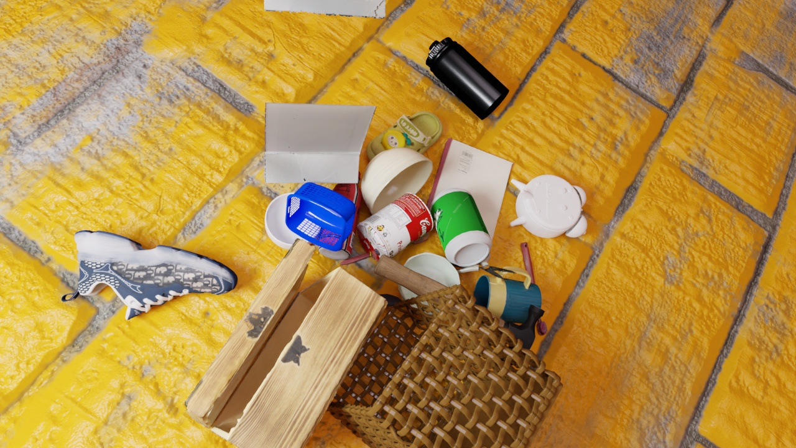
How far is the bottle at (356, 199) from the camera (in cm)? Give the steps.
Edge pixels: (349, 183), (334, 259)
Physical size across the line of sight ≈ 14.7 cm
Size in the image = √((349 − 334)² + (259 − 183)²) = 77 px
Focal length ≈ 570 px
Distance = focal length × physical size ÷ size in the image = 570 × 14.7 ÷ 77 = 108.8 cm
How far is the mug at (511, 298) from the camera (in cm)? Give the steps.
Edge pixels: (473, 295), (541, 295)
Physical size across the line of sight ≈ 12.7 cm
Size in the image = 541 − 473 = 68 px
Distance = focal length × physical size ÷ size in the image = 570 × 12.7 ÷ 68 = 106.5 cm
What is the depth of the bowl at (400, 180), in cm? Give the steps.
Edge pixels: (361, 194), (430, 160)
Physical size across the line of sight ≈ 14.6 cm
Size in the image = √((430 − 361)² + (194 − 160)²) = 77 px
Distance = focal length × physical size ÷ size in the image = 570 × 14.6 ÷ 77 = 108.1 cm
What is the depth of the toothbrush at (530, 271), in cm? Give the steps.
Edge pixels: (522, 242), (543, 335)
Physical size across the line of sight ≈ 18.8 cm
Size in the image = √((543 − 522)² + (335 − 242)²) = 95 px
Distance = focal length × physical size ÷ size in the image = 570 × 18.8 ÷ 95 = 112.8 cm
